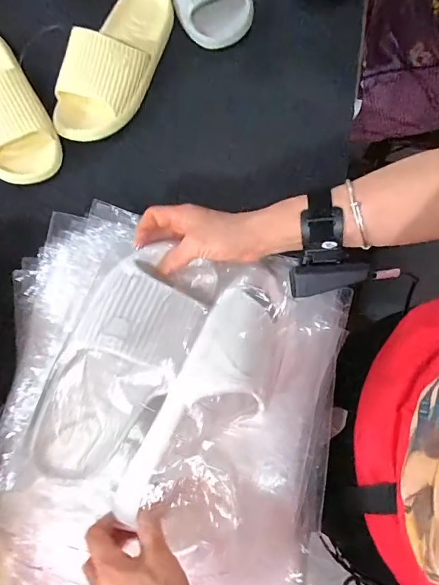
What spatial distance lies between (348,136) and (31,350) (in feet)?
2.73

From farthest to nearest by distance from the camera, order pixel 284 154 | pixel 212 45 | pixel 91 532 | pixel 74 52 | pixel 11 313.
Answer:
pixel 284 154, pixel 212 45, pixel 74 52, pixel 11 313, pixel 91 532

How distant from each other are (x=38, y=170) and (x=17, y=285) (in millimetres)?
189

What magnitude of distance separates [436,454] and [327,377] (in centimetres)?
21.9

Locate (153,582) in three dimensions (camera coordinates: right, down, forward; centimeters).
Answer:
(-5.1, 22.2, 30.7)

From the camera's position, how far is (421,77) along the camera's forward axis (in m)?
0.87

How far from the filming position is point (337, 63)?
873 mm

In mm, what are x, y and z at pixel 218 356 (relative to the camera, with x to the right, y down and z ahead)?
(-1, 55, 351)

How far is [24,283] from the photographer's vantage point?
0.48 metres

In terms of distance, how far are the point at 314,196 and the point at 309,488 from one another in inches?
31.06

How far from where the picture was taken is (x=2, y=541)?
0.38 m

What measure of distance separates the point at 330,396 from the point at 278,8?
71.8 cm

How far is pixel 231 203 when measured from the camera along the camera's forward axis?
1.06 m

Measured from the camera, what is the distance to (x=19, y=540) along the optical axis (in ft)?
1.27

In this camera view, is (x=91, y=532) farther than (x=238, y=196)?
No

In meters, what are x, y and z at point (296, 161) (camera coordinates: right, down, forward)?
(0.188, -0.317, 1.016)

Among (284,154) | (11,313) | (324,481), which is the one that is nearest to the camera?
(324,481)

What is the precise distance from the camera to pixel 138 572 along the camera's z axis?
31.2 centimetres

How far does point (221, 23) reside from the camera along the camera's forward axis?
63.8 centimetres

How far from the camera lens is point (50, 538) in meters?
0.39

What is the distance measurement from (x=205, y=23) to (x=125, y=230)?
37.8 centimetres

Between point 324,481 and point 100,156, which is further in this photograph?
point 100,156

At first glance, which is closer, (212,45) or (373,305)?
(373,305)
